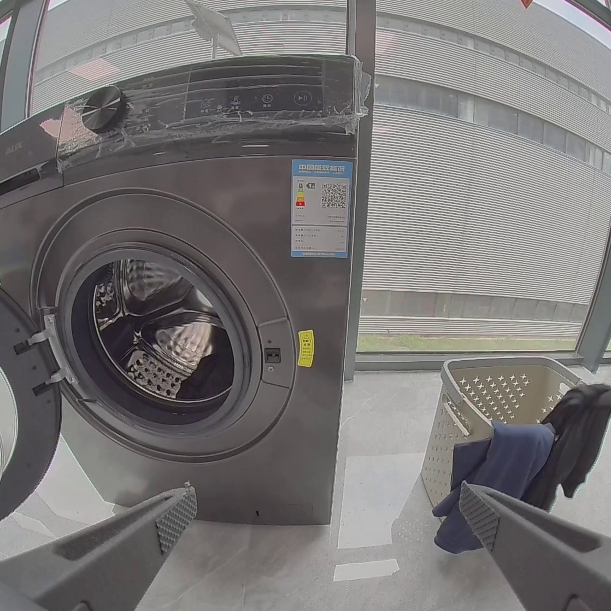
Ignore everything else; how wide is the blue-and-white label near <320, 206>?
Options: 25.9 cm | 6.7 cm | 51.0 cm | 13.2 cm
6.7 cm
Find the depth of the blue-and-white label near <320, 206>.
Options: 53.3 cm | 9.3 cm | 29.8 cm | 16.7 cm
29.8 cm
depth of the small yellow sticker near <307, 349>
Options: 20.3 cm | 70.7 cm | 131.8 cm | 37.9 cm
37.9 cm
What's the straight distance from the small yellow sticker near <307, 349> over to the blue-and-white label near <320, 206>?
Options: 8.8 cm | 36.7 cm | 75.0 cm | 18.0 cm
18.0 cm
